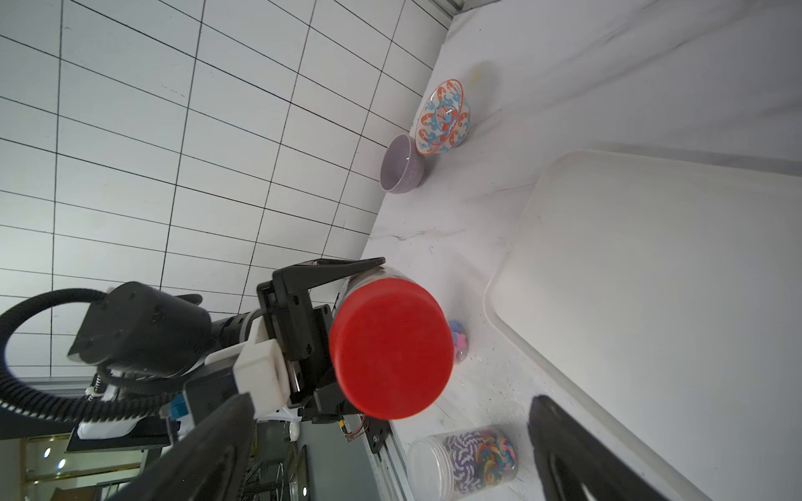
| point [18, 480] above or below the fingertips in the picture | Below. |
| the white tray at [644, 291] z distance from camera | 25.0 cm. |
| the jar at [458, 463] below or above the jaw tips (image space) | Below. |
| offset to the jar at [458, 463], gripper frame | Right: 6.7 cm; down: 21.5 cm; forward: 10.0 cm. |
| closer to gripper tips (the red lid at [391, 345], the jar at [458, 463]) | The red lid. |
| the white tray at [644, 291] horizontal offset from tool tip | Right: 22.6 cm. |
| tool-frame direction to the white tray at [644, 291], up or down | Down. |
